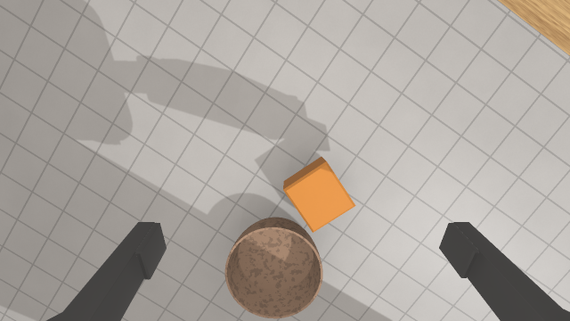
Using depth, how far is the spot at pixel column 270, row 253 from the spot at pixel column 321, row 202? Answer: about 55 millimeters
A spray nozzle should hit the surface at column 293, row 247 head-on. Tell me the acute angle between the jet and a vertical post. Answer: about 0°
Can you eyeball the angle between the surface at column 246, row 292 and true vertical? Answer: about 5°
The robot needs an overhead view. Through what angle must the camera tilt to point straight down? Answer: about 8°
